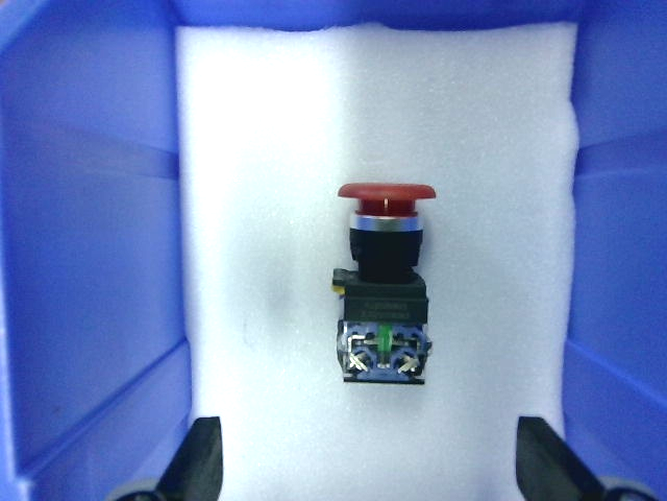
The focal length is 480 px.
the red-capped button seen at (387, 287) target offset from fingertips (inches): right by 0.3, up by 1.6, forward by 1.2
